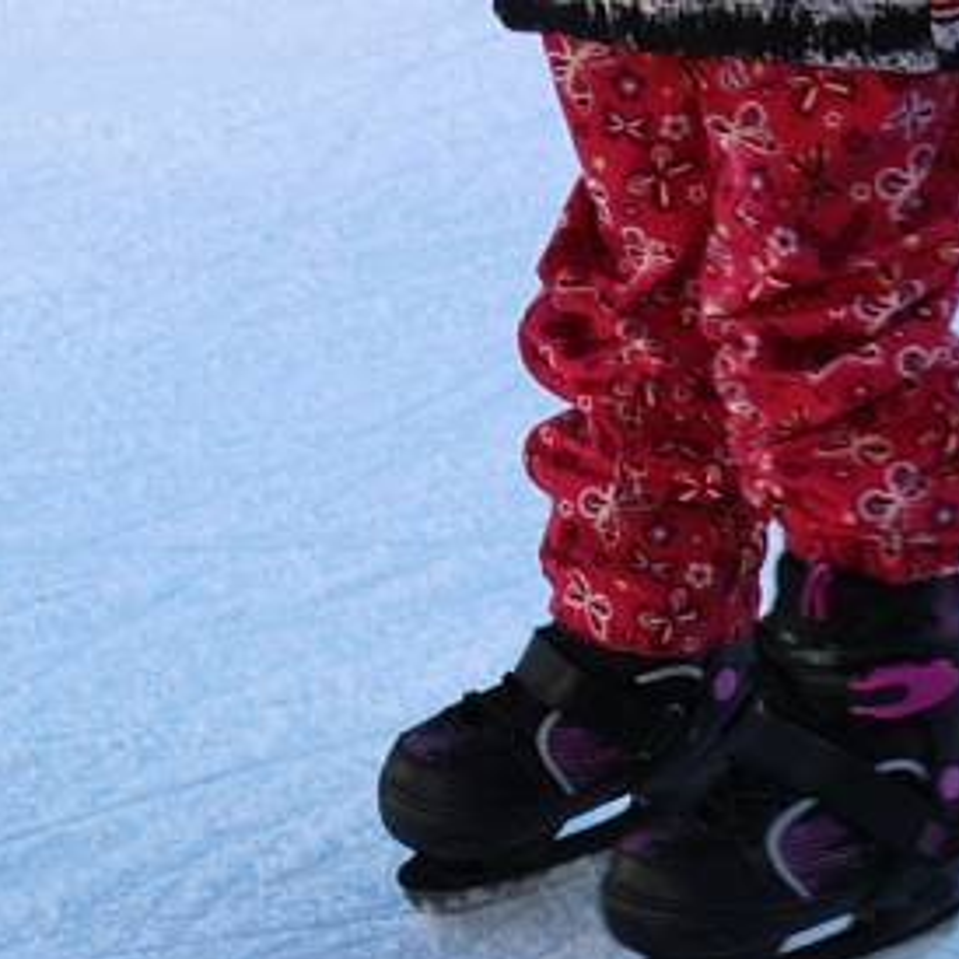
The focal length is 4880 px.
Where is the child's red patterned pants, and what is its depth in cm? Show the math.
Position in the image: (761, 334)
Edge pixels: (691, 649), (817, 68)
Size in pixels = sqrt((817 - 691)**2 + (649 - 68)**2) = 595 px
True size ~ 34.6 cm
Distance = focal length * true size / size in pixels = 4880 * 34.6 / 595 = 283.8 cm
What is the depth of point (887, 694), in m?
2.913
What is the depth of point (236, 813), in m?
3.144
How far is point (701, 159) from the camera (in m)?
2.834
